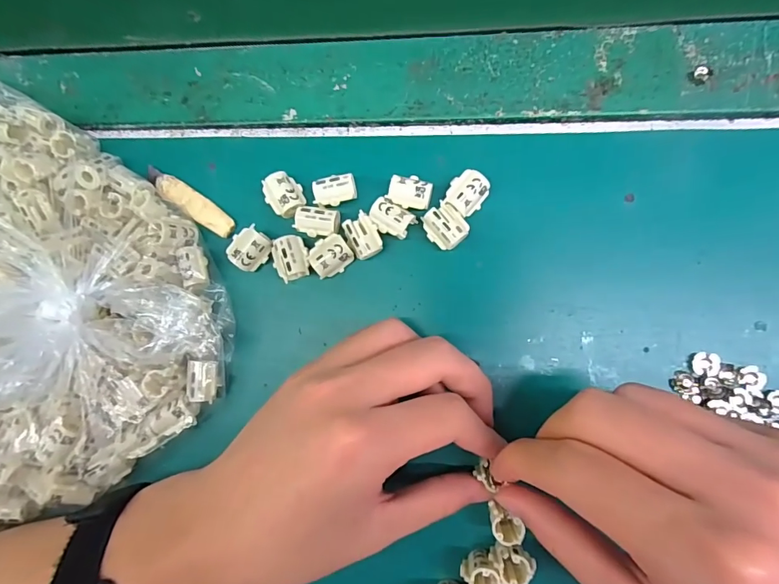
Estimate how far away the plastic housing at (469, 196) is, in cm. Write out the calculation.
Edges: (482, 173), (454, 208)
Actual size parallel to the image plane ~ 2.3 cm
Size in the image = sqrt((482 - 454)**2 + (208 - 173)**2) = 45 px
Focal length ~ 440 px
Distance from the camera = focal length * actual size / size in the image = 440 * 2.3 / 45 = 22.5 cm
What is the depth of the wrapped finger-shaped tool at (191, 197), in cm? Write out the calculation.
Edges: (147, 170), (232, 232)
Actual size parallel to the image plane ~ 6.0 cm
Size in the image = sqrt((232 - 147)**2 + (232 - 170)**2) = 105 px
Distance from the camera = focal length * actual size / size in the image = 440 * 6.0 / 105 = 25.1 cm
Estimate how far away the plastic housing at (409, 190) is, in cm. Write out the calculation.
Edges: (386, 194), (431, 194)
Actual size parallel to the image plane ~ 2.4 cm
Size in the image = 431 - 386 = 45 px
Distance from the camera = focal length * actual size / size in the image = 440 * 2.4 / 45 = 23.5 cm
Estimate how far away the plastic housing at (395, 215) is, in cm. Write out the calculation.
Edges: (369, 210), (407, 233)
Actual size parallel to the image plane ~ 2.4 cm
Size in the image = sqrt((407 - 369)**2 + (233 - 210)**2) = 44 px
Distance from the camera = focal length * actual size / size in the image = 440 * 2.4 / 44 = 24.0 cm
